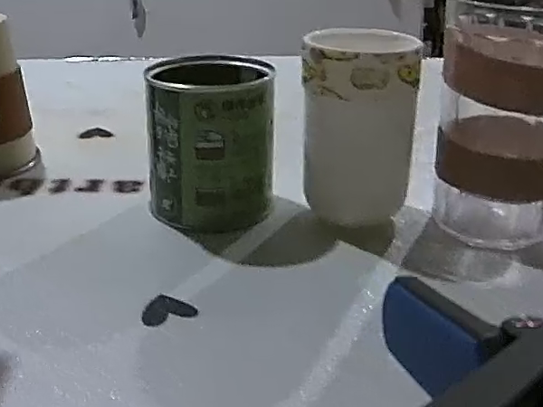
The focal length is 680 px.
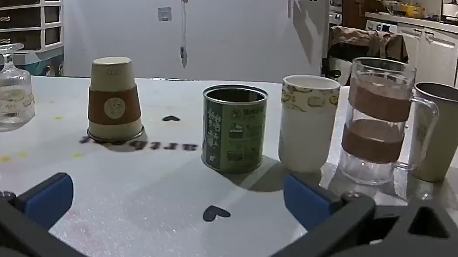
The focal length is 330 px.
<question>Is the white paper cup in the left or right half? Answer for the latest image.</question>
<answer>left</answer>
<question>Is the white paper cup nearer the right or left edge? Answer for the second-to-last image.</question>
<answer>right</answer>
